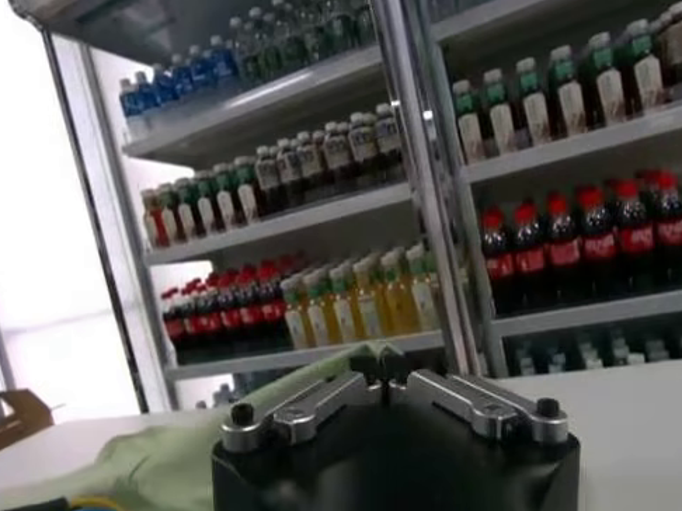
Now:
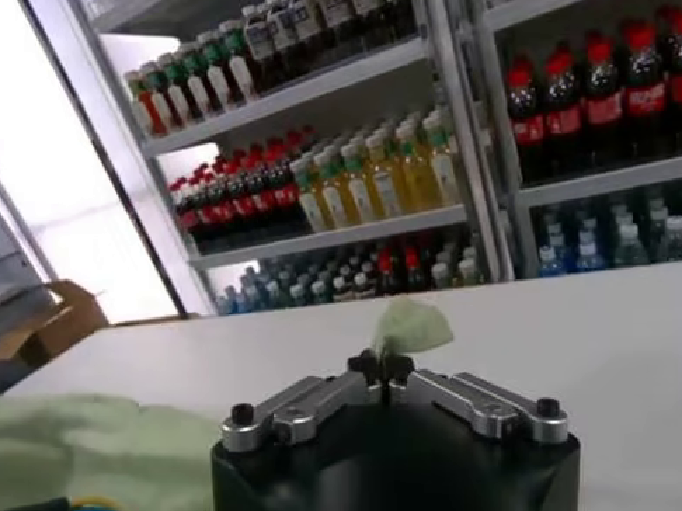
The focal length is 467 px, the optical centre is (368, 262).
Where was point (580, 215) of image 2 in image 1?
[549, 351]
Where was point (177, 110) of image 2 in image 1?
[183, 225]
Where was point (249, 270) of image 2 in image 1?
[223, 387]
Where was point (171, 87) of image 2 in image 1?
[182, 206]
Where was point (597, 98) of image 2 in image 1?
[558, 243]
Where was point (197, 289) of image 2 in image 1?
[164, 402]
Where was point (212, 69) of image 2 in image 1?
[222, 193]
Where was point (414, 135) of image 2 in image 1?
[398, 264]
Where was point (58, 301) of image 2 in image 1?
[8, 413]
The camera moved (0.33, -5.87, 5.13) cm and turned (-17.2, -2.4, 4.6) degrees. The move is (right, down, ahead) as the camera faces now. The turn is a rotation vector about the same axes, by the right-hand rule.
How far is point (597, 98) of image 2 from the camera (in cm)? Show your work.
Match in image 1: (558, 243)
Lens distortion: small
Without the rotation = (558, 243) rotated by (17.2, 2.4, -4.6) degrees = (587, 77)
Parallax in y = 77 − 98 = -21 px
Pixels from centre = 77 − 262 = -185 px
Depth = (focal length × move down − pixels from centre × move ahead) / parallax = (467 × (-5.87) − (-185) × 5.13) / (-21) = (-2741.29 − (-949.05)) / (-21) = -1792.24 / (-21) = 85.3 cm
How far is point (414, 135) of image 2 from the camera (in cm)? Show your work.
Match in image 1: (398, 264)
Lens distortion: small
Without the rotation = (398, 264) rotated by (17.2, 2.4, -4.6) degrees = (414, 116)
Parallax in y = 116 − 135 = -19 px
Pixels from centre = 116 − 262 = -146 px
Depth = (focal length × move down − pixels from centre × move ahead) / parallax = (467 × (-5.87) − (-146) × 5.13) / (-19) = (-2741.29 − (-748.98)) / (-19) = -1992.31 / (-19) = 104.9 cm
